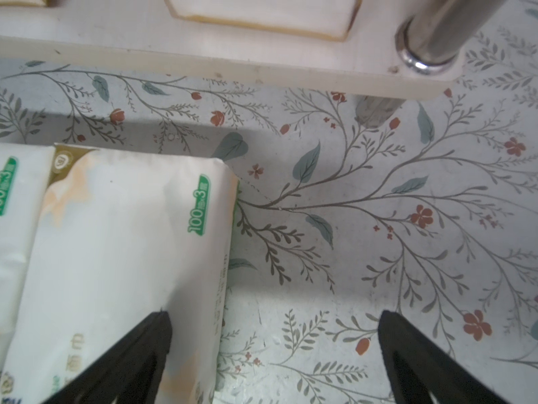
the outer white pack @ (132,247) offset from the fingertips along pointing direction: 22mm
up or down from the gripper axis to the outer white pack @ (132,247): Up
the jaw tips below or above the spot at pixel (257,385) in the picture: Above
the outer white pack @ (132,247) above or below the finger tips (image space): Above
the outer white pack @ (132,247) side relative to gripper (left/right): Left
